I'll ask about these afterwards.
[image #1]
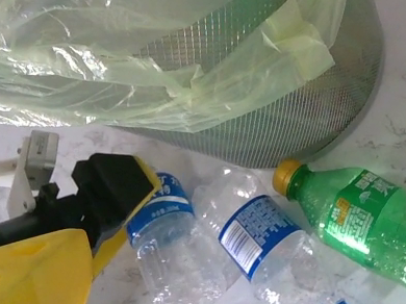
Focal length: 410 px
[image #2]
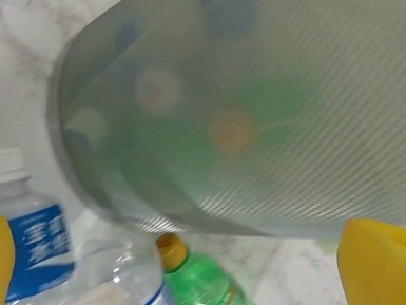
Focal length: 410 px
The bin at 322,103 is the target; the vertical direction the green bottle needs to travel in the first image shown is up.
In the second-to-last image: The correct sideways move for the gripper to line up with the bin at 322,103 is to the right.
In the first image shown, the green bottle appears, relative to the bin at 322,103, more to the right.
